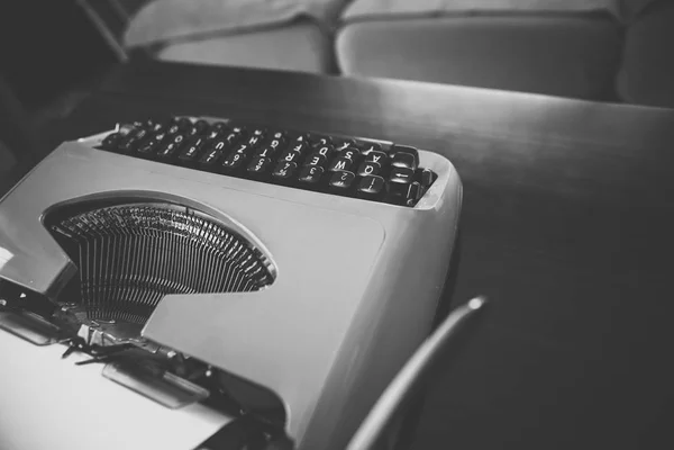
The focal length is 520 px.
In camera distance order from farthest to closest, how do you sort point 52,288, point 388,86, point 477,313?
point 388,86 → point 52,288 → point 477,313

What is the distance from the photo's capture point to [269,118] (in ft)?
2.11

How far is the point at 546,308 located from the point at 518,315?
2 centimetres

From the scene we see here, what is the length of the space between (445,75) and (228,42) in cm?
50

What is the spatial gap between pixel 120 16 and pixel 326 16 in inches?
37.5

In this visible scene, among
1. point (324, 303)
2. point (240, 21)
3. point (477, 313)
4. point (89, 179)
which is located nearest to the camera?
point (477, 313)

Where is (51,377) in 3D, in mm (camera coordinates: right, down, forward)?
(-192, 102, 347)

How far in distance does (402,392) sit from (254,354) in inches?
5.0

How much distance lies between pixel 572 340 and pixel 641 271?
85 mm

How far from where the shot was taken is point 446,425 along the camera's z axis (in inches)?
13.7

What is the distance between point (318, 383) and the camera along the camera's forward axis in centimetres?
29

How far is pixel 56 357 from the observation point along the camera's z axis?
359 millimetres

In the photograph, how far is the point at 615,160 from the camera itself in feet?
1.57

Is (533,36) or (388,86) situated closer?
(388,86)

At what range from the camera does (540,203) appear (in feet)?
1.51

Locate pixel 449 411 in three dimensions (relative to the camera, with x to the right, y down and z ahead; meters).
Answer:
(0.08, 0.13, 0.35)

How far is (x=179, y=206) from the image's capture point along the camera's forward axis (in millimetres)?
445

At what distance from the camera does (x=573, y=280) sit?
0.40m

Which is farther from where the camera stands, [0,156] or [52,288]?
[0,156]

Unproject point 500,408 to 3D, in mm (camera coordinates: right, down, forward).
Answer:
(109, 123, 345)

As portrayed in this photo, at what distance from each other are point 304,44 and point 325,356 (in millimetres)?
910

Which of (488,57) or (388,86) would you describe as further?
(488,57)

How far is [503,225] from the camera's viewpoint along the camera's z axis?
45cm
